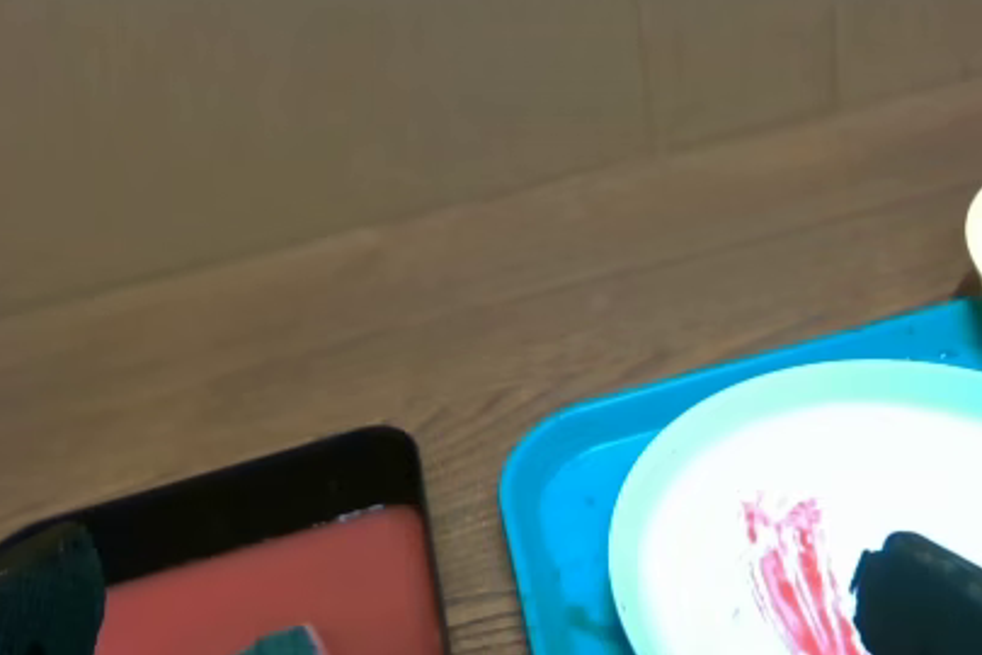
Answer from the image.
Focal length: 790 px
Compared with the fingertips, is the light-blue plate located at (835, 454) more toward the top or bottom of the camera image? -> The light-blue plate located at (835, 454) is closer to the top edge than the fingertips.
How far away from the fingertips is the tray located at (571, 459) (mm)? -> The tray located at (571, 459) is 254 millimeters away.
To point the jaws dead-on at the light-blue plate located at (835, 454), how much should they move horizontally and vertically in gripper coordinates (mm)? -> Shift 138 millimeters right and 123 millimeters down.
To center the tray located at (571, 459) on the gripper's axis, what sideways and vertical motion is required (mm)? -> You'd move 38 millimeters right and 145 millimeters down.
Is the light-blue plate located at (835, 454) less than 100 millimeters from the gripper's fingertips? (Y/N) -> N.
